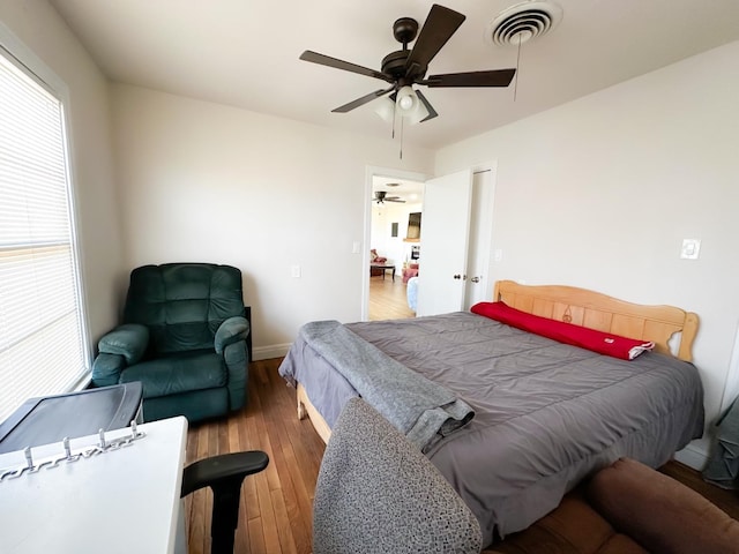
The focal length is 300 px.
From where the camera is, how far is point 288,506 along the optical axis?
151cm

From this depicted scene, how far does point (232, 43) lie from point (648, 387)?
9.97 ft

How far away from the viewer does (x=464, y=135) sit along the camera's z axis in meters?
3.27

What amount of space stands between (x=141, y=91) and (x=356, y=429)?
3.23 m

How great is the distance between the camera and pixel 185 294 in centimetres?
254

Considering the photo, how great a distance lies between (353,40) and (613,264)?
235 centimetres

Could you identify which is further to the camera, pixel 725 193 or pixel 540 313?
pixel 540 313

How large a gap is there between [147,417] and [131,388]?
94 centimetres

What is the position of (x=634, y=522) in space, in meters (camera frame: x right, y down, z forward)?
(0.92, 0.86, 1.03)

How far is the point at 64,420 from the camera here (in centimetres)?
103

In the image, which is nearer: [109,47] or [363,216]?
[109,47]

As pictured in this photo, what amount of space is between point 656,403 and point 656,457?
1.03ft

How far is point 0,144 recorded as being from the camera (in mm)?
1209

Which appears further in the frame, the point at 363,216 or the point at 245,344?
the point at 363,216

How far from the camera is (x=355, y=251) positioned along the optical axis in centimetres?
349

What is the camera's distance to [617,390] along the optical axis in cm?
143

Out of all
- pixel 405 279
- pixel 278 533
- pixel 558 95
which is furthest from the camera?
pixel 405 279

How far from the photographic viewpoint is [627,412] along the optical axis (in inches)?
53.9

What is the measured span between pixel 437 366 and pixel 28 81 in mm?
2423

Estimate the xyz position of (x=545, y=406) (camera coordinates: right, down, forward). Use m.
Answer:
(0.75, 0.55, 1.25)

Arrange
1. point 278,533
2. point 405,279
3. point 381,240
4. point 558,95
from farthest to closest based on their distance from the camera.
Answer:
point 381,240 → point 405,279 → point 558,95 → point 278,533

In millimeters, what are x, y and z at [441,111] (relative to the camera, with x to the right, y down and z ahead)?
(647, -1485, 2648)

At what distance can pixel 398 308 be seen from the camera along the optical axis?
18.3 feet
